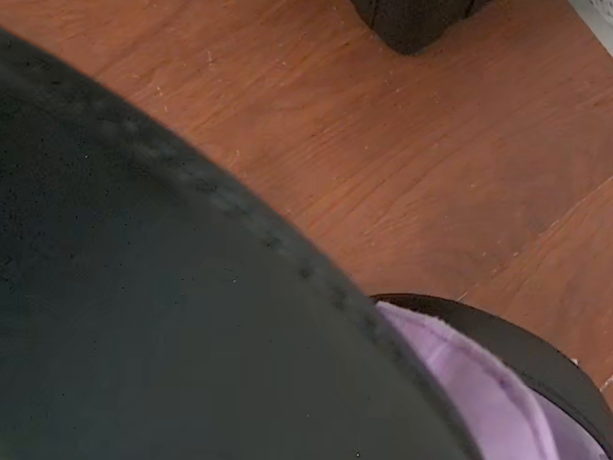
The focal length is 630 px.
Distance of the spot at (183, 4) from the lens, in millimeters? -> 430 millimeters
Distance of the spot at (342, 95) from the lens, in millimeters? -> 417 millimeters
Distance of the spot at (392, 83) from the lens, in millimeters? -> 424 millimeters
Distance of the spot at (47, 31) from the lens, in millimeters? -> 418 millimeters
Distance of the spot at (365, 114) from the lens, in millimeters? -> 414 millimeters
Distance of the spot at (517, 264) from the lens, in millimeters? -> 386 millimeters
